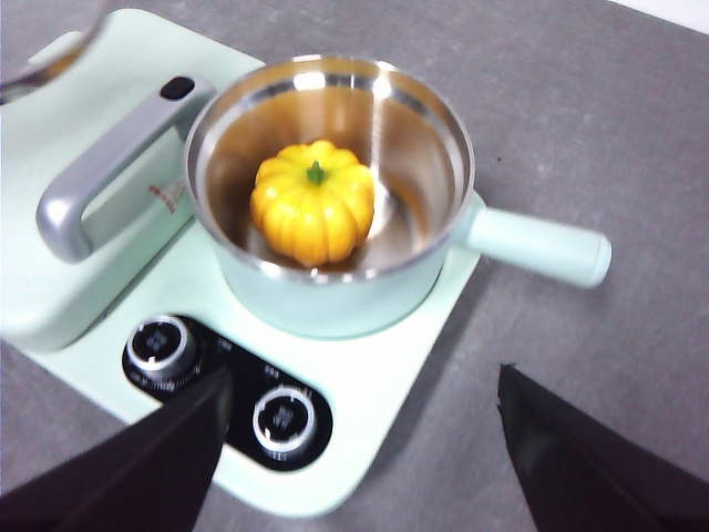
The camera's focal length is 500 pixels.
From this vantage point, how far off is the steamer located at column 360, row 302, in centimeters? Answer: 26 cm.
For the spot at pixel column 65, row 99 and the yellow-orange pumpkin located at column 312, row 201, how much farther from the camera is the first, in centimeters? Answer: 6 cm.
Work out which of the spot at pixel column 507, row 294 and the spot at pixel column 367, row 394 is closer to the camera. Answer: The spot at pixel column 367, row 394.
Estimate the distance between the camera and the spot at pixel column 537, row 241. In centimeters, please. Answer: 28 cm.
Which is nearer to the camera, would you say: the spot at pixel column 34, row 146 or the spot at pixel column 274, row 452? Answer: The spot at pixel column 274, row 452.
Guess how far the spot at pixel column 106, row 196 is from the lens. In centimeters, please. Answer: 29 cm.
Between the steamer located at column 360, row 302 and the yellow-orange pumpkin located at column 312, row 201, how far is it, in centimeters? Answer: 7 cm.
